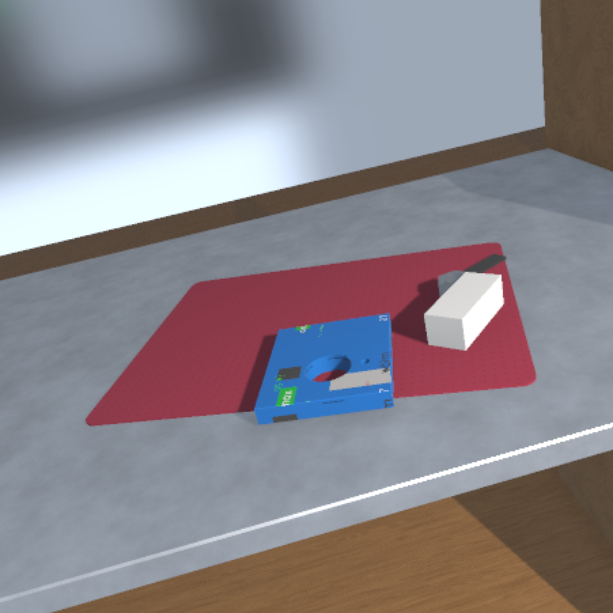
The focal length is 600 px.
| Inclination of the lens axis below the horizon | 25 deg |
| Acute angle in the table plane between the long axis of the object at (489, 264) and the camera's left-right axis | 35 deg |
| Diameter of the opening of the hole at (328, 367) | 47 millimeters |
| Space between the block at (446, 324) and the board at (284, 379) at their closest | 38 millimeters |
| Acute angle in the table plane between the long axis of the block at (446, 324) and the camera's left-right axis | 52 deg |
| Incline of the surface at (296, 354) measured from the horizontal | 0 deg |
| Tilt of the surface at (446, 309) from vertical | 90 deg |
